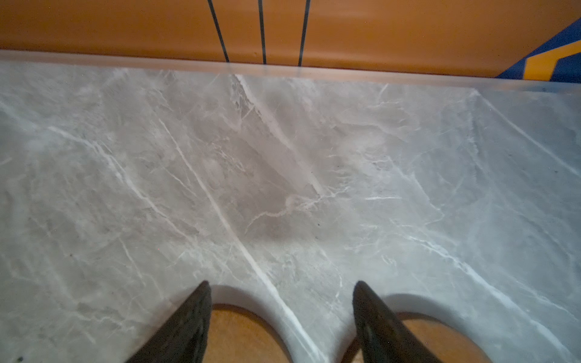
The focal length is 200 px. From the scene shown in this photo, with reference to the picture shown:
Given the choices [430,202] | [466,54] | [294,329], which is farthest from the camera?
[466,54]

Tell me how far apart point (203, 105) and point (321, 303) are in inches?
6.70

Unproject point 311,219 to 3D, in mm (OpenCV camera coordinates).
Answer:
(21, 29, 154)

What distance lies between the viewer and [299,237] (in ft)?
0.495

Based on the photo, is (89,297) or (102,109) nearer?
(89,297)

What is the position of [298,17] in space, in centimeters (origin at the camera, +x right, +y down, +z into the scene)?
(1.2, -11.9, 16.2)

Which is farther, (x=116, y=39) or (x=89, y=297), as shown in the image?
(x=116, y=39)

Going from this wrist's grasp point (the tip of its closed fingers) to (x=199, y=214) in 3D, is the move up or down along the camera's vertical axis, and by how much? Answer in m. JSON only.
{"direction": "up", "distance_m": 0.025}

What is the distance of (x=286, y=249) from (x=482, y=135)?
188 mm

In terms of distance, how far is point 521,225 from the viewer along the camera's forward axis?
157 millimetres

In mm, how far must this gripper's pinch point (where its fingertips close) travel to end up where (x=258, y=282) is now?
55

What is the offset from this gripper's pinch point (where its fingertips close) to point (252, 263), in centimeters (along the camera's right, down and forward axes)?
(-2.2, 0.6, 5.2)

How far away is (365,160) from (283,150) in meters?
0.067

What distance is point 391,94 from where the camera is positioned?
17.9 cm

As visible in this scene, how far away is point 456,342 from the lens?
12.9 centimetres

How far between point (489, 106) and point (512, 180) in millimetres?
62

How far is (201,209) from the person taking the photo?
0.154m

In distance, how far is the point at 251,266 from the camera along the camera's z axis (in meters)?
0.146

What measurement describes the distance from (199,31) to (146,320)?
212mm

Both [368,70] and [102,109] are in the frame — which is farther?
[368,70]

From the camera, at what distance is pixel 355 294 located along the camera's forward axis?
0.308 feet

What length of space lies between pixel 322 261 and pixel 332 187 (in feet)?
0.171

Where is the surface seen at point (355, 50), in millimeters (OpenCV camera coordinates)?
(67, -110, 188)

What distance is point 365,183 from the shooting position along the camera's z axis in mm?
161

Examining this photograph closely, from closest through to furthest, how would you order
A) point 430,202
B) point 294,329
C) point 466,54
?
point 294,329 < point 430,202 < point 466,54

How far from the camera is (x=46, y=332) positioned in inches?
5.24

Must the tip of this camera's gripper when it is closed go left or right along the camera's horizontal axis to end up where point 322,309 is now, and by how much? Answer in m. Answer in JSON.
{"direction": "right", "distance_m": 0.028}
